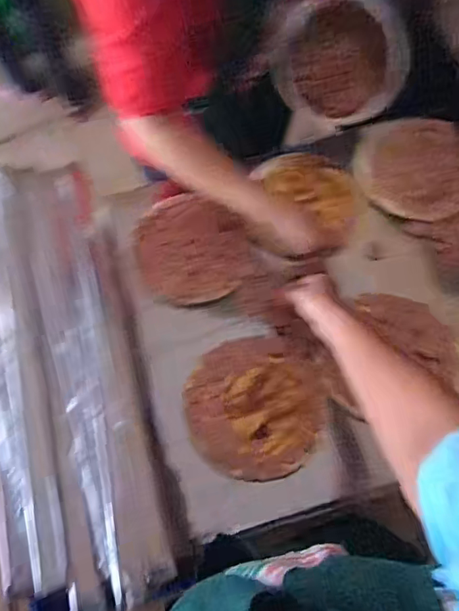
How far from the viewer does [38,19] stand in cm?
191.8

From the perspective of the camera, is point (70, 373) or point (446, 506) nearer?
point (446, 506)

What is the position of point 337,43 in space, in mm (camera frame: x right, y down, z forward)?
(173, -418, 824)

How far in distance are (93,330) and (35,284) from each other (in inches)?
4.24

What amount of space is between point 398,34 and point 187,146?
38.6 centimetres

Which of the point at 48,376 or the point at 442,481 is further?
the point at 48,376

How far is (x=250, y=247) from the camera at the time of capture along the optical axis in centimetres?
85.2

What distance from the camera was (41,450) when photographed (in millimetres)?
572

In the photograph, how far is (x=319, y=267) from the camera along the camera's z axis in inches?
32.74

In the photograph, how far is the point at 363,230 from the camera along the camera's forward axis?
854 mm

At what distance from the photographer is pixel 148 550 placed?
533 millimetres

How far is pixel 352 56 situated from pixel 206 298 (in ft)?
1.51

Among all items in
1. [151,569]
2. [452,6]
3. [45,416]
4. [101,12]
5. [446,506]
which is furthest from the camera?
[452,6]

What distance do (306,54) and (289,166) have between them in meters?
0.17

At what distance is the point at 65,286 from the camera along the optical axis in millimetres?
667

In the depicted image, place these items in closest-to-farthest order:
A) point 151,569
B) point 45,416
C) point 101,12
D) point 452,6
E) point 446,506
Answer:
1. point 446,506
2. point 151,569
3. point 45,416
4. point 101,12
5. point 452,6

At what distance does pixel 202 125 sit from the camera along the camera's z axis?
0.79 m

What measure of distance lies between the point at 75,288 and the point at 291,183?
42.9 cm

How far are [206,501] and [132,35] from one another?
666 mm

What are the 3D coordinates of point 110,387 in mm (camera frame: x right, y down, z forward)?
(-146, 102, 604)

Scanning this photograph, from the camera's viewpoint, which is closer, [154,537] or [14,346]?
[154,537]

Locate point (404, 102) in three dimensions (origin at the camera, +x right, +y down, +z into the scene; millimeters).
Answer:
(294, -341, 861)

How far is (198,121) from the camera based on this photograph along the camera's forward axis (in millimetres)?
782
